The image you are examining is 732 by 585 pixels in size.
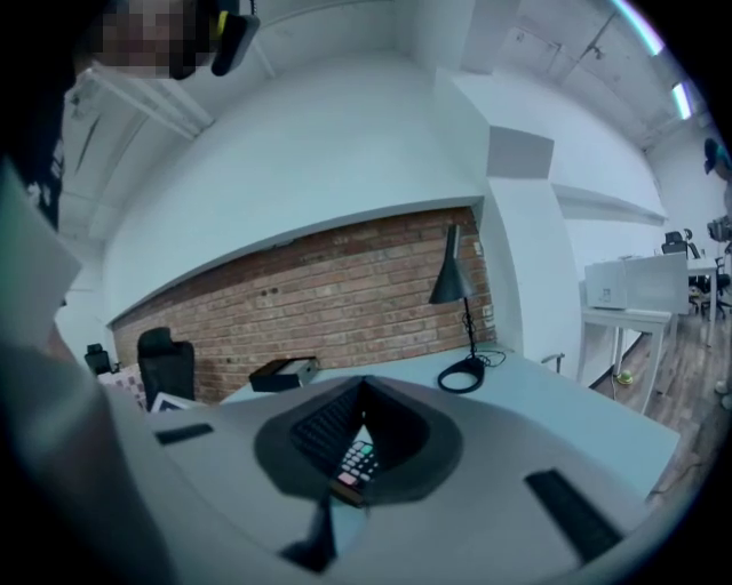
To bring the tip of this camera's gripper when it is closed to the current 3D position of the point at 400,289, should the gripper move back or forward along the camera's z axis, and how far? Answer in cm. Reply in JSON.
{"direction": "forward", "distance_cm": 64.7}

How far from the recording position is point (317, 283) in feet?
2.571

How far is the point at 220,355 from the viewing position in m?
0.839

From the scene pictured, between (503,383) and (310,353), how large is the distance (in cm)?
78.4

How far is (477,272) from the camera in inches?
28.55

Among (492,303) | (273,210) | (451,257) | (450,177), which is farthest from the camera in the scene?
(492,303)

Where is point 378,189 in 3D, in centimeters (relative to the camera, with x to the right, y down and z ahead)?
(3.8, -41.9, 62.6)

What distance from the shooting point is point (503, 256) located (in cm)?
58.0

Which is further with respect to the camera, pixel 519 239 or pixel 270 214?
pixel 270 214

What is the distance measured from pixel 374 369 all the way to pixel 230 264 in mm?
968

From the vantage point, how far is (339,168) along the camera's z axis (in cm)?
63.9

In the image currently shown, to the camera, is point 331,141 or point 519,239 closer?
point 519,239

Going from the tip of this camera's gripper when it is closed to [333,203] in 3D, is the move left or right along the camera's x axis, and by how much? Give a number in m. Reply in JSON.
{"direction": "left", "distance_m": 0.135}

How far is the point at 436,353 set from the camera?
731 mm

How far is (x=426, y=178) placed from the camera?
0.611 m

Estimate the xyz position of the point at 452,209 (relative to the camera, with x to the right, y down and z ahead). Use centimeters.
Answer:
(40.2, -40.2, 72.8)

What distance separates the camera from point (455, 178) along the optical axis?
0.600 m

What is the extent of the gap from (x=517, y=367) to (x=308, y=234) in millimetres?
1007

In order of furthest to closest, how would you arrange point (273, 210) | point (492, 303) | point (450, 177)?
1. point (492, 303)
2. point (273, 210)
3. point (450, 177)

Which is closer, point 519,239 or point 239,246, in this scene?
point 519,239

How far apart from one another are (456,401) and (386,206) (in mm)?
681

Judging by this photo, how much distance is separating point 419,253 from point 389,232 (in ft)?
0.540

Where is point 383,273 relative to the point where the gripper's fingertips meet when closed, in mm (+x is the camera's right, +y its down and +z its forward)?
(75, -140, 653)

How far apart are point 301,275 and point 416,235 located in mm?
574

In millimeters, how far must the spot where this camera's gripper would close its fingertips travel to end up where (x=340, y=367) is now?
744

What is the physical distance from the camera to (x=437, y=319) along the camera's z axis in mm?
741

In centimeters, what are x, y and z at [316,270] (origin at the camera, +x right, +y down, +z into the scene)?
(-24.6, -10.8, 78.4)
